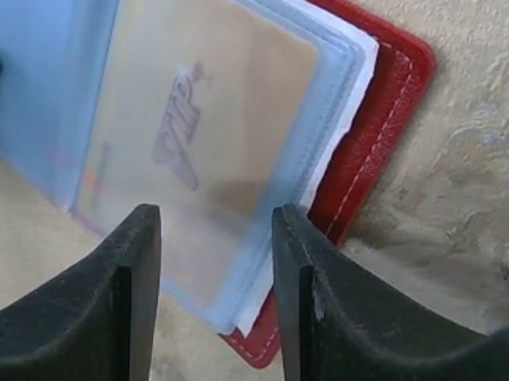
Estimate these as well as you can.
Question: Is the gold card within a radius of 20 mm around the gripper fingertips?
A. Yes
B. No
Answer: B. No

